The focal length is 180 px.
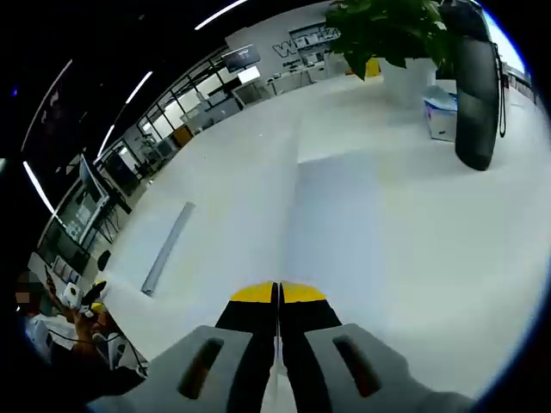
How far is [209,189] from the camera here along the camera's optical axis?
1.303ft

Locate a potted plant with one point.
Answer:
(387, 34)

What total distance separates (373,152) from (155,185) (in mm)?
914

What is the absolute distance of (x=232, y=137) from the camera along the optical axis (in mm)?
646

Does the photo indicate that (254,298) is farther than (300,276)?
No

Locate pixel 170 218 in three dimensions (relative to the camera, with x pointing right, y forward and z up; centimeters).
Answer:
(-23.7, 35.8, -3.2)

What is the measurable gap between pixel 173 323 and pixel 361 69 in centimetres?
59.5

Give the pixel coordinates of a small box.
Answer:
(443,112)

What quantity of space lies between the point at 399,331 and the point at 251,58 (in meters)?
3.35

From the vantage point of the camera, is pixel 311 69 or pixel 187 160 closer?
pixel 187 160

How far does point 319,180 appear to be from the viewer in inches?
10.03

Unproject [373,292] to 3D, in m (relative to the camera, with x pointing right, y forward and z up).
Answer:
(0.081, 0.123, -0.075)

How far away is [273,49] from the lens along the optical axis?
144.66 inches

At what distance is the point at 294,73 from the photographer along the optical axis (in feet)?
6.96

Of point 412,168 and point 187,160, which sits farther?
point 187,160

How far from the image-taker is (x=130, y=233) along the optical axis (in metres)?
0.50

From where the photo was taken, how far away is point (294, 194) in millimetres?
257

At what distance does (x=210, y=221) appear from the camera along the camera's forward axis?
0.996 ft

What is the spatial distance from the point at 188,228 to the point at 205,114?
122.22 inches
